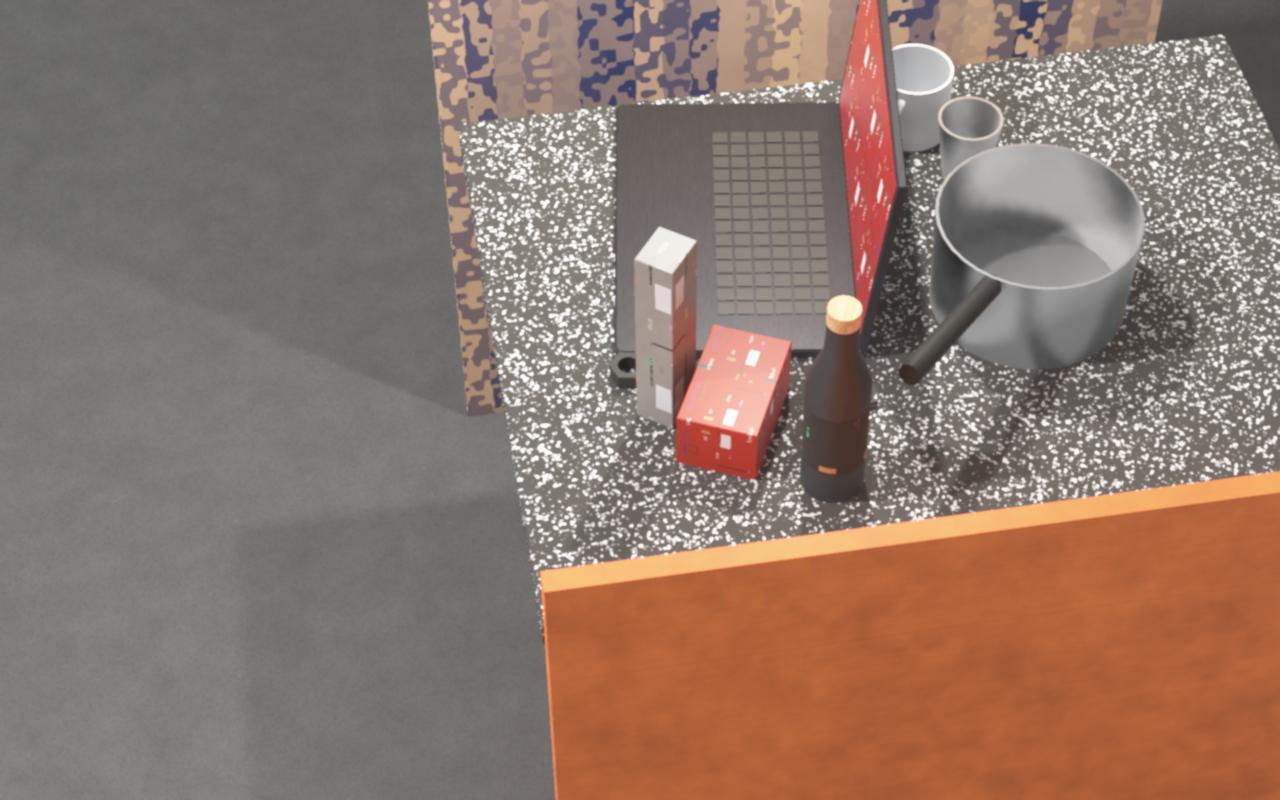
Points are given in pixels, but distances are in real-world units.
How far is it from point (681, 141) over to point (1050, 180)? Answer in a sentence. I get 0.39 m.
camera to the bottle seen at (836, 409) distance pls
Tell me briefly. Depth: 2.17 m.
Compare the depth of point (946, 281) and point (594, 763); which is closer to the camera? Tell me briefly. Point (594, 763), by the look of it.
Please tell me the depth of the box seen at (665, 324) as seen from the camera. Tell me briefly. Somewhere near 2.23 m.
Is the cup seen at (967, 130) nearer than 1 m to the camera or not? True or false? False
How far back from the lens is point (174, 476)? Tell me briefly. About 3.22 m.
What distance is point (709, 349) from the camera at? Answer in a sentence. It's roughly 2.31 m from the lens.
